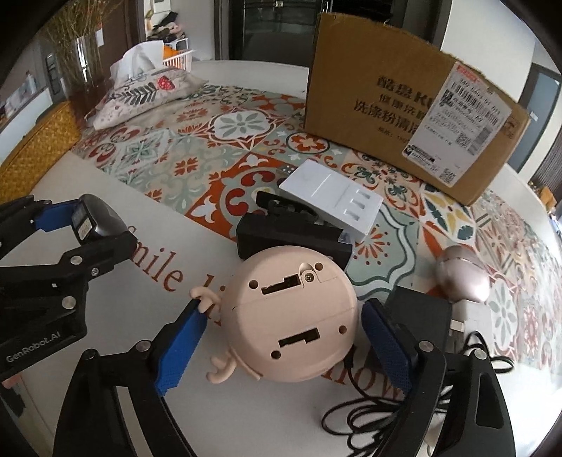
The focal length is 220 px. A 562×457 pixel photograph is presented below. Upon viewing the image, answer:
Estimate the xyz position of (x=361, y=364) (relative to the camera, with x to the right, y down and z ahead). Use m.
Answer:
(0.047, 0.075, 0.112)

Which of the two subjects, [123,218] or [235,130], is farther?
[235,130]

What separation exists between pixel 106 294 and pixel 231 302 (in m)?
0.12

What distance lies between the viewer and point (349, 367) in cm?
10.9

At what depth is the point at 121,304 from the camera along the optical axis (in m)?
0.12

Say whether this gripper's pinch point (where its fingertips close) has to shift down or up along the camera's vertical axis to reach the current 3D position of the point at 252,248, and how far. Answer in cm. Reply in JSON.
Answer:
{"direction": "up", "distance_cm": 3.3}

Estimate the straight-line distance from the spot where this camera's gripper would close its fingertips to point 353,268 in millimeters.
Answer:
54

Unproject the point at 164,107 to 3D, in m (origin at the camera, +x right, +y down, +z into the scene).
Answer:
(-0.217, -0.243, 0.291)

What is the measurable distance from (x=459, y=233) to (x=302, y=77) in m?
0.47

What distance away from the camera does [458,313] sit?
0.345ft

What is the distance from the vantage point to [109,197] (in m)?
0.17

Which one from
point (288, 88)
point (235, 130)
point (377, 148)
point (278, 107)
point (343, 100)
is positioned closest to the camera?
point (343, 100)

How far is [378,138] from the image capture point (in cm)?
19.7

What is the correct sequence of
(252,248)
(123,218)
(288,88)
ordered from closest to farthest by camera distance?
(252,248), (123,218), (288,88)

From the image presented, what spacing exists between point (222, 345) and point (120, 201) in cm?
17.2

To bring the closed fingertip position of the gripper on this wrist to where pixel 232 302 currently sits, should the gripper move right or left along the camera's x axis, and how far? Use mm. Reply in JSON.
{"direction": "left", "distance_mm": 24}

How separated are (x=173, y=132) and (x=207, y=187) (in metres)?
0.14

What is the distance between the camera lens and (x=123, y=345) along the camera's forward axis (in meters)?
0.10

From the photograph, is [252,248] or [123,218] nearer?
[252,248]

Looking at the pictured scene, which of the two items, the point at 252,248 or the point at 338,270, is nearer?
the point at 338,270

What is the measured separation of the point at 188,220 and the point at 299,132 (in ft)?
0.56

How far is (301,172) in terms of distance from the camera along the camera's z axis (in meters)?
0.17

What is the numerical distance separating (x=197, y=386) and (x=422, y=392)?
0.11 m

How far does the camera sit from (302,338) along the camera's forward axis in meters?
0.09

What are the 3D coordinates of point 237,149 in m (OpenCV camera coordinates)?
(-0.050, -0.099, 0.214)

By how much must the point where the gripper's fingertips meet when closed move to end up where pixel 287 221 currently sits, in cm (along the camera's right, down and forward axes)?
(0.1, -4.9, 0.2)

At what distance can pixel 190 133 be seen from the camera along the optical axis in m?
0.23
